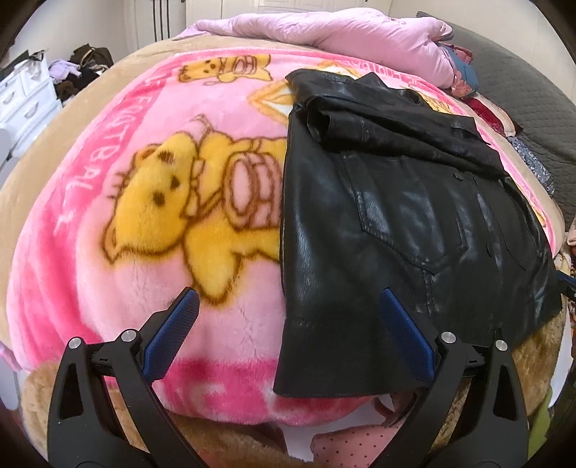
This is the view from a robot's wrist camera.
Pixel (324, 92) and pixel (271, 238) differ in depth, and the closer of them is pixel (271, 238).
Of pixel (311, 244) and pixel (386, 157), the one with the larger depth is pixel (386, 157).
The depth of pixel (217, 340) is 119 mm.
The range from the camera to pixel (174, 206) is 164 mm.
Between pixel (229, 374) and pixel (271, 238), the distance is 100 mm.
